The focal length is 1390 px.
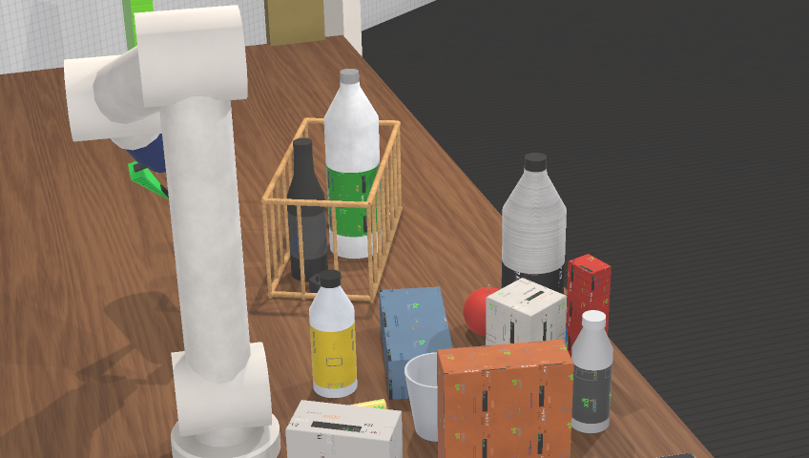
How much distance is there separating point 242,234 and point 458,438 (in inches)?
35.07

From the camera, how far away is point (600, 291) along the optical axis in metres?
1.889

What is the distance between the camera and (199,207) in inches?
63.40

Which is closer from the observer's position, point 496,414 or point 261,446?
point 496,414

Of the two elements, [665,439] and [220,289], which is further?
[665,439]

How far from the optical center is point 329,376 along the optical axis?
1905 millimetres

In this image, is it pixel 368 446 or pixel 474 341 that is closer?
pixel 368 446

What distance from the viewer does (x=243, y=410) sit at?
5.665ft

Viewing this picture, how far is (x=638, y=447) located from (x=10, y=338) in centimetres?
94.7

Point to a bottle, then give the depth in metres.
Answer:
(351, 163), 2.221 metres

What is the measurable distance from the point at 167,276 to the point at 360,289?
32.0cm

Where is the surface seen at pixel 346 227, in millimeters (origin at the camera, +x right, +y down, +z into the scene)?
(-95, -2, 2273)

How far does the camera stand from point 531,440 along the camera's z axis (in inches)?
63.46

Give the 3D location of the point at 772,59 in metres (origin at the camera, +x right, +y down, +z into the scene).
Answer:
(1.411, -0.650, 5.320)

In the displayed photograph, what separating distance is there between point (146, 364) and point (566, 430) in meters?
0.690

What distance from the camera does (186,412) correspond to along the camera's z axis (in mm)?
1712

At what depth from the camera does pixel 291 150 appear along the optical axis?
227.9 cm

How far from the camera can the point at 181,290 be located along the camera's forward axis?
1679 mm
